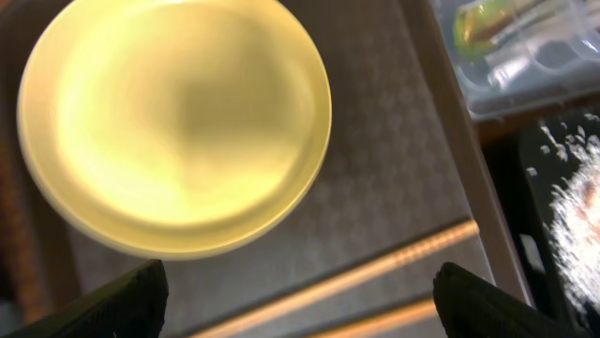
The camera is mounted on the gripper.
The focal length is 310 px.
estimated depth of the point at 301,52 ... 0.214m
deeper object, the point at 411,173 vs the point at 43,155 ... The point at 411,173
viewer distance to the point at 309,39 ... 0.211m
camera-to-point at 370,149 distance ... 0.227m
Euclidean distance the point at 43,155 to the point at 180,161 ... 0.074m
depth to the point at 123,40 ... 0.203m
